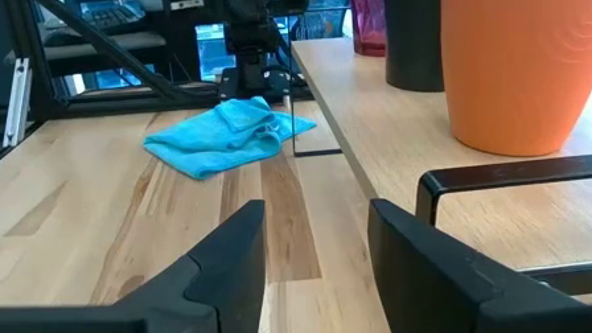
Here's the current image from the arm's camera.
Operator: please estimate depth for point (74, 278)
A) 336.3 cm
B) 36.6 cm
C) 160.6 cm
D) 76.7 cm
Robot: B
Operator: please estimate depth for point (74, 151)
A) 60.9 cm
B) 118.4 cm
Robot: A
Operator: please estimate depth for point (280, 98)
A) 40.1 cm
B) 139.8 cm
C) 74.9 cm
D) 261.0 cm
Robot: C
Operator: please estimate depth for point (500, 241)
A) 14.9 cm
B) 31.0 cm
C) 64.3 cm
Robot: A
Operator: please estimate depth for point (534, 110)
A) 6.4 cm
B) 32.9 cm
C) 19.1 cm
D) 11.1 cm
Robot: C
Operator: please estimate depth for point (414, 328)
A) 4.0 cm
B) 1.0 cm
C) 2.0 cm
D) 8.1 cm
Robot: D
